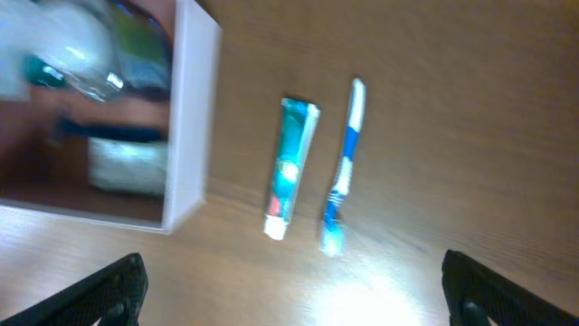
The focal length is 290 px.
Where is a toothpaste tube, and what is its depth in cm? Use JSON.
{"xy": [300, 114], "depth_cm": 30.6}
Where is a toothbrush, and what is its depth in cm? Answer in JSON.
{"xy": [332, 225], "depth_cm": 32.9}
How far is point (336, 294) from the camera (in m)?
0.35
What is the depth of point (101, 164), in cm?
30.5
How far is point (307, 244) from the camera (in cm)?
34.3
